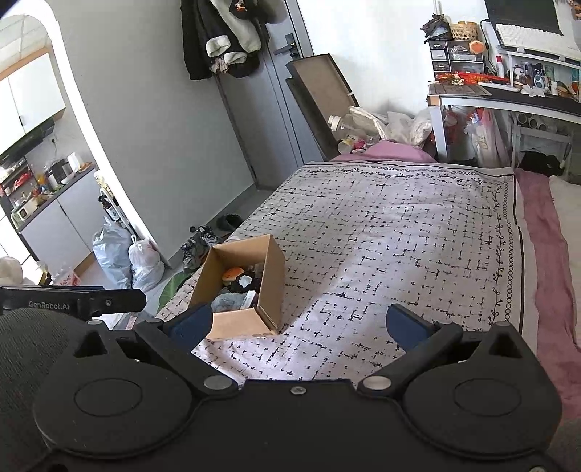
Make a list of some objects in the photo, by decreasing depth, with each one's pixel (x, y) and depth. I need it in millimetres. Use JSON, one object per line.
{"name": "black shoe", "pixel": [228, 223], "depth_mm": 1682}
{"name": "white plastic bag", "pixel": [148, 269], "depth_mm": 1452}
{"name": "white plastic bag", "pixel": [111, 245], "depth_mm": 1392}
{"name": "clear plastic bottle", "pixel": [351, 138], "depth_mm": 1109}
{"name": "black jacket", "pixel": [202, 23], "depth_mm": 1067}
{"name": "white plastic bag", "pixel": [368, 122], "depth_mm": 1001}
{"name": "white plastic bag", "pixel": [398, 127], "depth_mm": 979}
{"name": "pink blanket", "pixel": [384, 150], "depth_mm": 930}
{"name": "white plastic bag", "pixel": [421, 127], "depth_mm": 895}
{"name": "white plastic bag", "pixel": [490, 151], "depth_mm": 862}
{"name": "small plastic drawer organizer", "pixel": [451, 55], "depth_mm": 747}
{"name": "brown cardboard box", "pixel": [264, 320], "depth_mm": 446}

